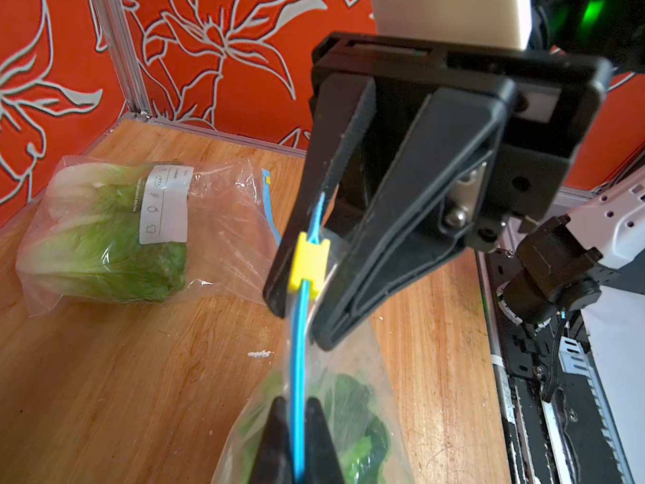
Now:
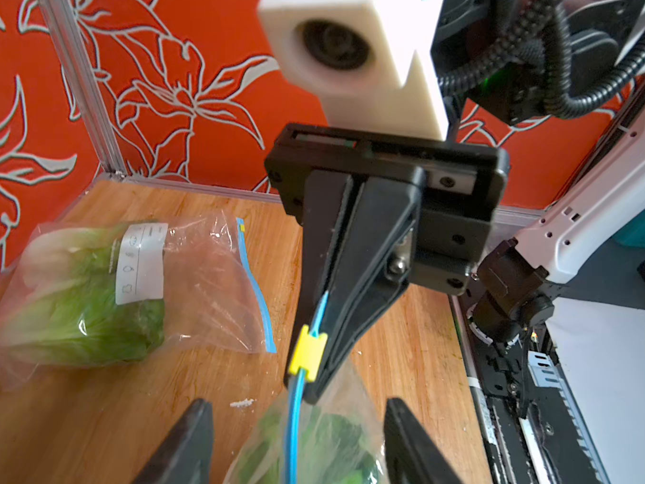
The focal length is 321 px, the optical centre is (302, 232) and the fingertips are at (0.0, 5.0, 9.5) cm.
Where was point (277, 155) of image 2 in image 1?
[329, 62]
